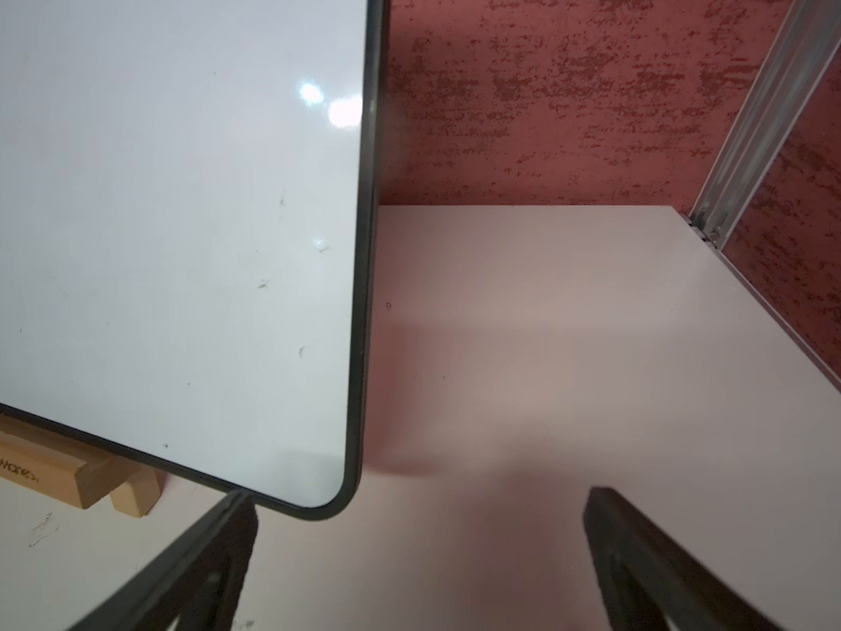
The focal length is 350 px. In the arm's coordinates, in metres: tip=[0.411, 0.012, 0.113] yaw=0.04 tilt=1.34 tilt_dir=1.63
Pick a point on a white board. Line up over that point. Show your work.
White board: at (135, 219)
Spot straight below the gripper: (430, 615)
Offset right in the picture ≈ -0.105 m
Offset up in the picture ≈ 0.081 m
Picture right, in the arm's axes = (cos(yaw), sin(yaw)) = (cos(0.04), sin(0.04)) = (0.999, 0.040)
Picture up, in the arm's axes = (-sin(yaw), cos(yaw)) = (-0.040, 0.999)
Move = offset right × picture right + offset up × picture up = -0.105 × (0.999, 0.040) + 0.081 × (-0.040, 0.999) = (-0.108, 0.077) m
New position = tip + move = (0.411, 0.012) + (-0.108, 0.077) = (0.303, 0.089) m
Length of the move = √((-0.108)² + 0.077²) = 0.133 m
Lined up before the move (within 0.02 m)? 0.133 ≥ 0.02, so no
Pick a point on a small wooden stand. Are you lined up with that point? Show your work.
Small wooden stand: at (26, 464)
Spot straight below the gripper: (430, 615)
Offset right in the picture ≈ -0.180 m
Offset up in the picture ≈ 0.037 m
Picture right, in the arm's axes = (cos(yaw), sin(yaw)) = (cos(0.04), sin(0.04)) = (0.999, 0.040)
Picture up, in the arm's axes = (-sin(yaw), cos(yaw)) = (-0.040, 0.999)
Move = offset right × picture right + offset up × picture up = -0.180 × (0.999, 0.040) + 0.037 × (-0.040, 0.999) = (-0.181, 0.030) m
New position = tip + move = (0.411, 0.012) + (-0.181, 0.030) = (0.230, 0.042) m
Length of the move = √((-0.181)² + 0.030²) = 0.183 m
Lined up (within 0.02 m)? 0.183 ≥ 0.02, so no
